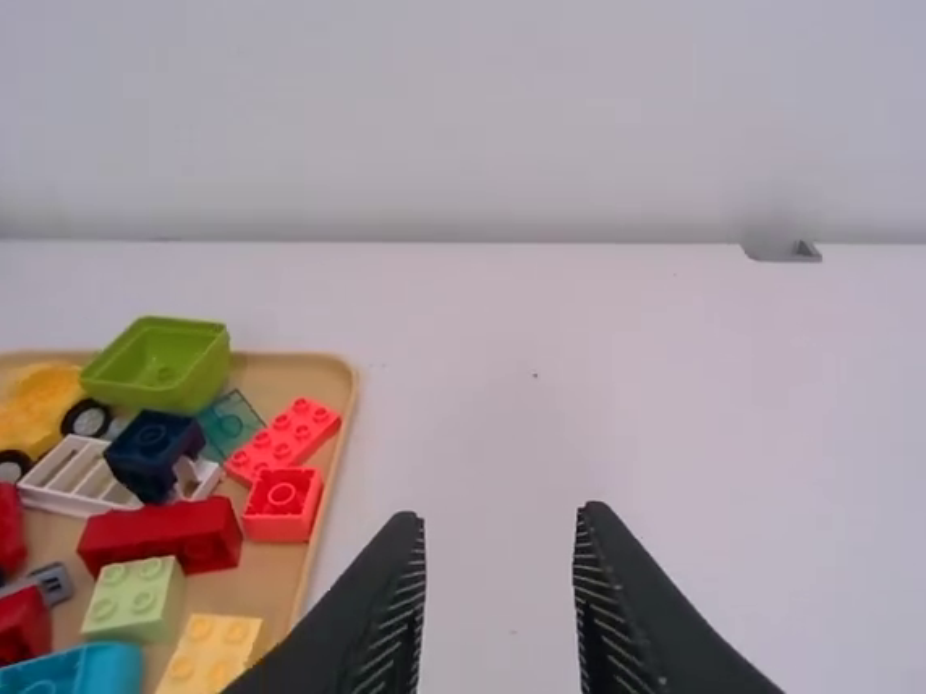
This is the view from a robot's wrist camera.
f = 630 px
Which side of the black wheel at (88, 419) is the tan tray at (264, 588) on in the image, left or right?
Right
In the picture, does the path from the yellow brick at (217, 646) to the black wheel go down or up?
Up
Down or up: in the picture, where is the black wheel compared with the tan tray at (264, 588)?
Up
